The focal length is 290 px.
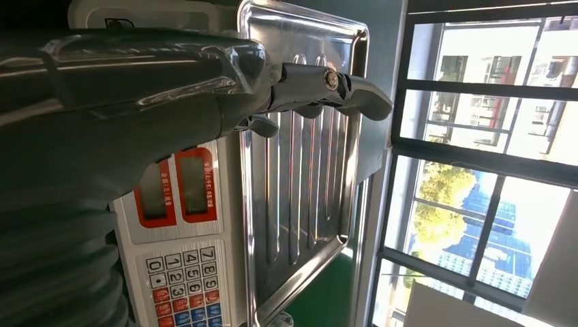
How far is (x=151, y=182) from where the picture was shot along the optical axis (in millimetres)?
208

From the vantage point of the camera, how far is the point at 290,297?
324mm

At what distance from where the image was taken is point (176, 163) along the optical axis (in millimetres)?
210
